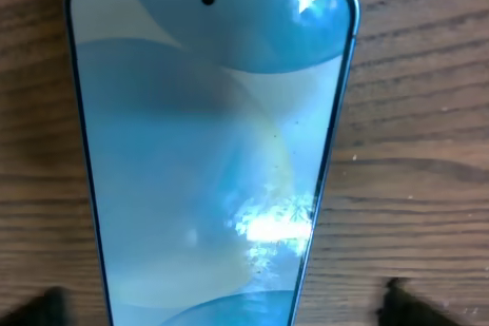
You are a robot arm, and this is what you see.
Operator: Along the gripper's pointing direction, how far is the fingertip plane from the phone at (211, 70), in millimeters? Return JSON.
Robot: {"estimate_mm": 23}
